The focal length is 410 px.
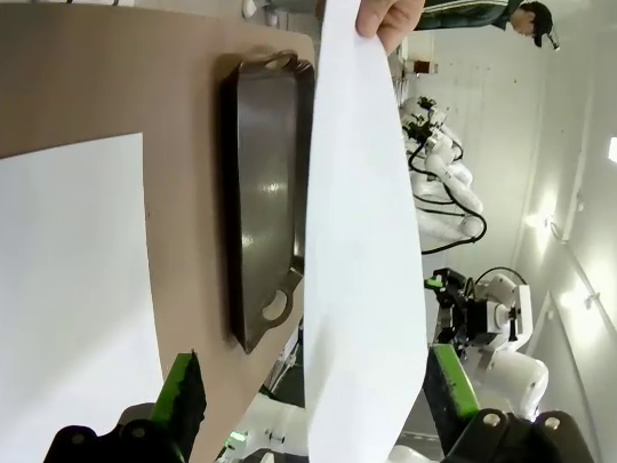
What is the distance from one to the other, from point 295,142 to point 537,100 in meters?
4.546

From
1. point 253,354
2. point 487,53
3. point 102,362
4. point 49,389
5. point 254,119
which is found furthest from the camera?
point 487,53

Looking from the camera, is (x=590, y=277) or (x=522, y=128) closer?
(x=590, y=277)

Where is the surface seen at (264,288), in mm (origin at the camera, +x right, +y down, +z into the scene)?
(-71, 92, 656)

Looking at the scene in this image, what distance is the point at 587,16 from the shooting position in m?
2.587

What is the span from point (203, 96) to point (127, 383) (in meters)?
0.302

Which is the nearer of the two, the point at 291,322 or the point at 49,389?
the point at 49,389

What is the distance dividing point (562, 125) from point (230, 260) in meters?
4.052

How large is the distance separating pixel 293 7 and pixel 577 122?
8.603 ft

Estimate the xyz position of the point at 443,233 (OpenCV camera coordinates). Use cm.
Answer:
(75.2, 1.0, 220.5)

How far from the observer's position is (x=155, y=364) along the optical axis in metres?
0.389

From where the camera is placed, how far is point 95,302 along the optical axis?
0.973 feet

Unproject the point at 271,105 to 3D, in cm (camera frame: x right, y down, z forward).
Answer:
(-5.4, -18.4, 58.3)

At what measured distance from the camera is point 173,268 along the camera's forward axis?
407 mm

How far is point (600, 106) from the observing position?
254.9 centimetres

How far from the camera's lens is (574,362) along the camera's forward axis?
8.569 feet

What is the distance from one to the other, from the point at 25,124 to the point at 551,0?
12.648 ft

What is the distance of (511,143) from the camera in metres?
4.343

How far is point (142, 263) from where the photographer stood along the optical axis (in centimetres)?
35.5

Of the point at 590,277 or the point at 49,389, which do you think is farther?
the point at 590,277

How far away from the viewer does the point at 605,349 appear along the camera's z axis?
215.6 centimetres

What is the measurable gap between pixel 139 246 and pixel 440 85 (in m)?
4.756

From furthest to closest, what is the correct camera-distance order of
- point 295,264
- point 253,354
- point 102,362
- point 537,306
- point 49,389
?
point 537,306 → point 295,264 → point 253,354 → point 102,362 → point 49,389
